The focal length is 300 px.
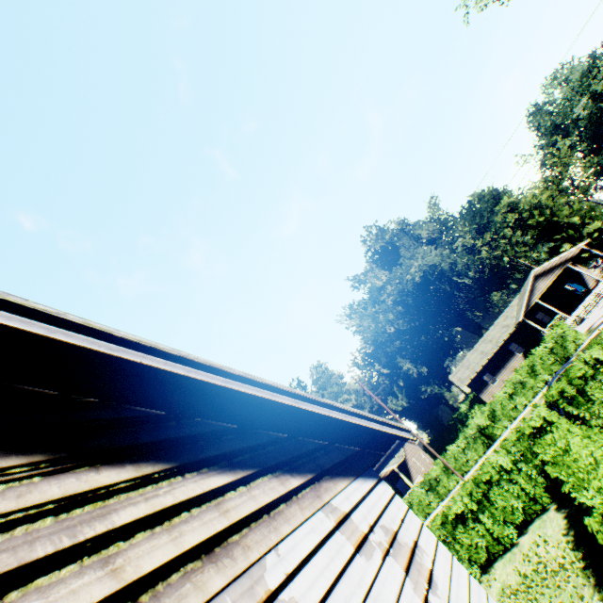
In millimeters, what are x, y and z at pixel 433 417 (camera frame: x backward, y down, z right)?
(-55219, 21311, 24244)

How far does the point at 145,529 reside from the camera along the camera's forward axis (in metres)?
1.87

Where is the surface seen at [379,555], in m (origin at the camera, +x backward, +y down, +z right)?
(-3.04, 2.56, 0.78)

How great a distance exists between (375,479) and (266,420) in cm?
209

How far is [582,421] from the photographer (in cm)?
1079

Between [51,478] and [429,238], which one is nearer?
[51,478]

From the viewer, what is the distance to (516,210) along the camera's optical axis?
57406mm

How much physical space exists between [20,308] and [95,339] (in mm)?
475

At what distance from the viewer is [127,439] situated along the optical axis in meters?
2.33

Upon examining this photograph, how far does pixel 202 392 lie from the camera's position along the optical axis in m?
2.94

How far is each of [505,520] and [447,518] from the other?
6.42ft

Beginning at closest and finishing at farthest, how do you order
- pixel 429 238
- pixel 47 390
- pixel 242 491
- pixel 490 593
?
pixel 47 390 → pixel 242 491 → pixel 490 593 → pixel 429 238

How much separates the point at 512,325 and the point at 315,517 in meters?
44.5

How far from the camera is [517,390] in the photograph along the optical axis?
2516 cm

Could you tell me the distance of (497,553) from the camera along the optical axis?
11.1 m

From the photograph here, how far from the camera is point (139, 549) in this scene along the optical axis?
176 cm

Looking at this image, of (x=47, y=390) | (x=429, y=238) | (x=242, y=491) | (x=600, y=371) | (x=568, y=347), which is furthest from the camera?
(x=429, y=238)

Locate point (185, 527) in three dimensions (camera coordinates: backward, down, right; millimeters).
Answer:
(-2035, 1523, -785)

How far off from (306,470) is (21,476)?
8.59ft

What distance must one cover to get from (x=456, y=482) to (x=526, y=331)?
22.5m

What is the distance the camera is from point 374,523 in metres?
3.46

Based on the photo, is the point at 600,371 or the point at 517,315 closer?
the point at 600,371
